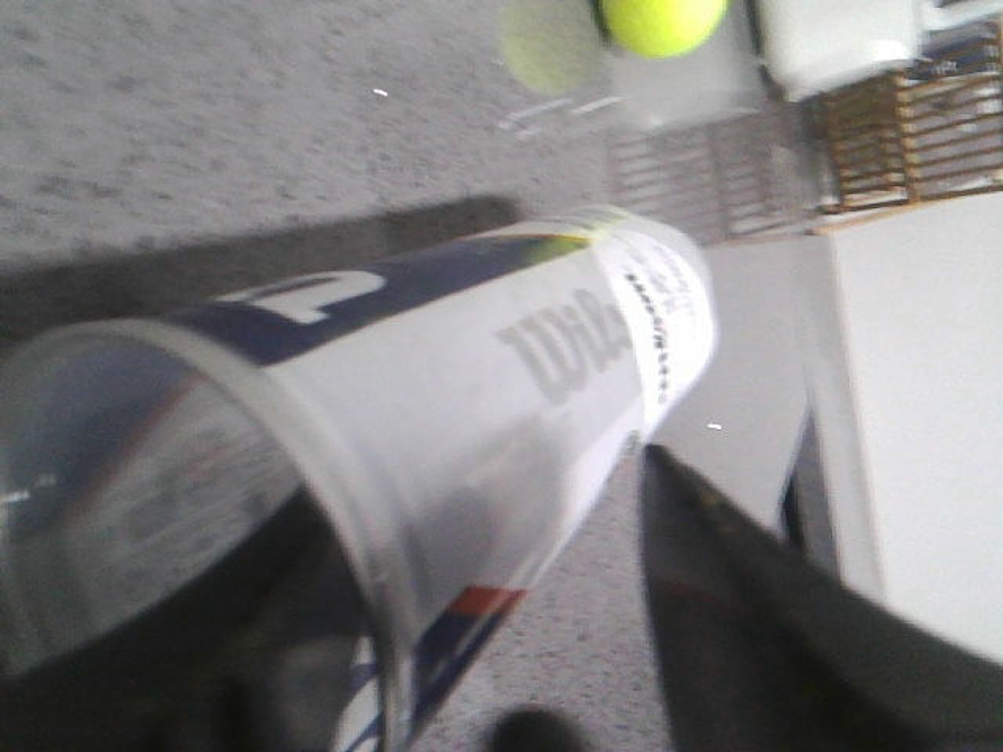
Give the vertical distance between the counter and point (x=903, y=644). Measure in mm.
127
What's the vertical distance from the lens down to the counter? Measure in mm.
137
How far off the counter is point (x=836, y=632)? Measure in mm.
122
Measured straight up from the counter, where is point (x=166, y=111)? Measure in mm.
0
